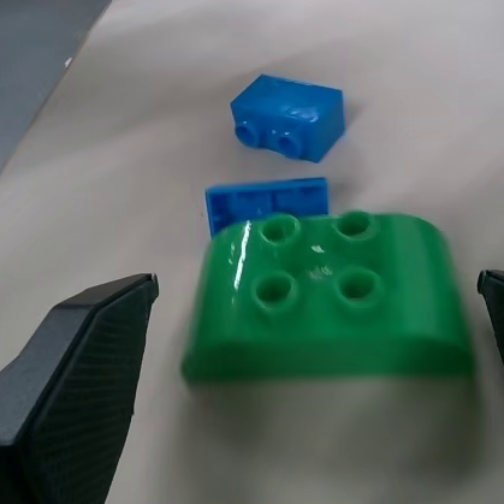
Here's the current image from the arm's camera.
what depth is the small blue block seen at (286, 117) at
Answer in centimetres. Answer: approximately 13.9 cm
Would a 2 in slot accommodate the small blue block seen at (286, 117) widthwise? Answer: yes
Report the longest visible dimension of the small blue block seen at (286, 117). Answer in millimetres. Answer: approximately 36 mm
